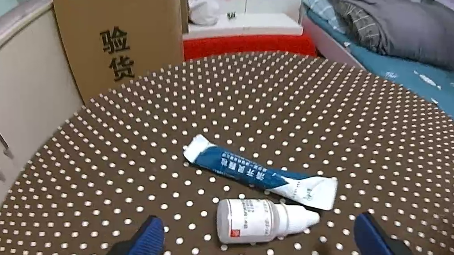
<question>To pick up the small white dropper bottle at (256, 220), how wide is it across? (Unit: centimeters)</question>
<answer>Around 2.4cm.</answer>
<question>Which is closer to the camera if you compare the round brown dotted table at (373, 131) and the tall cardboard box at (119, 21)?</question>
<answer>The round brown dotted table.</answer>
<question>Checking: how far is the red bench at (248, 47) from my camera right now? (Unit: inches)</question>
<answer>Around 46.9in.</answer>
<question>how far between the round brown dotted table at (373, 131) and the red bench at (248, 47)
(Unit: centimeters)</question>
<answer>Around 112.4cm.</answer>
